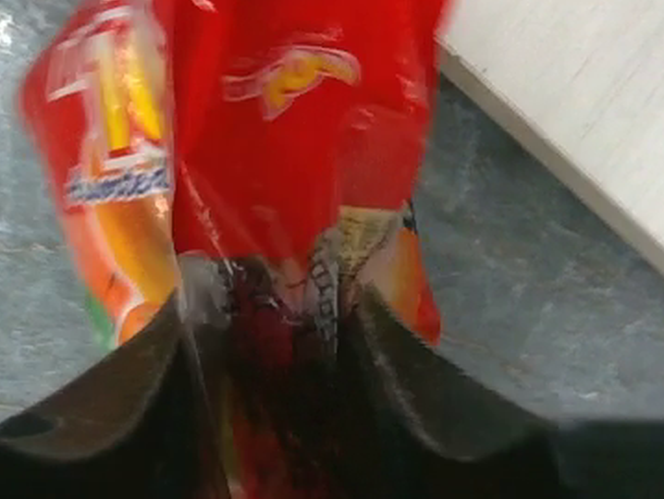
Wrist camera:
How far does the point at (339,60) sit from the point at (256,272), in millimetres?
35 millimetres
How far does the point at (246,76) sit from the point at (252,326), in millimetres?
38 millimetres
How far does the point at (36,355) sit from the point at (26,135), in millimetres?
65 millimetres
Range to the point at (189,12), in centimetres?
10.5 centimetres
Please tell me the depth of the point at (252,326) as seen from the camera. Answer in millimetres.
110 millimetres
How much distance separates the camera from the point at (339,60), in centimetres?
11.0 centimetres
